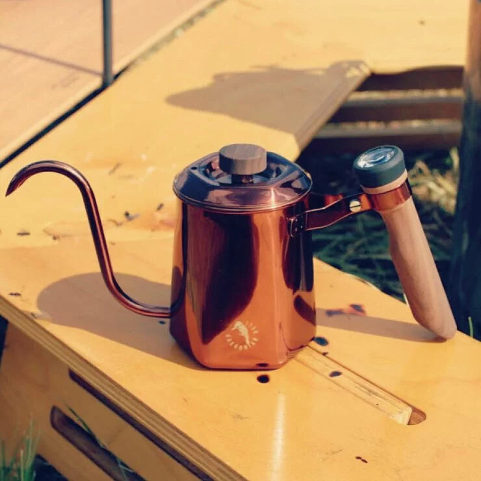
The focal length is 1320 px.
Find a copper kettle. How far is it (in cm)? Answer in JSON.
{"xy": [266, 251], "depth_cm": 77.3}
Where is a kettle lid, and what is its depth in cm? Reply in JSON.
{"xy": [242, 180], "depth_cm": 76.7}
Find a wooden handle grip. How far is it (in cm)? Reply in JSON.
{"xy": [418, 270], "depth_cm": 80.1}
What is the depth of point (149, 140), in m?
1.12
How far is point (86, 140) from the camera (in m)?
1.11
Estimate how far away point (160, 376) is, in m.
0.82
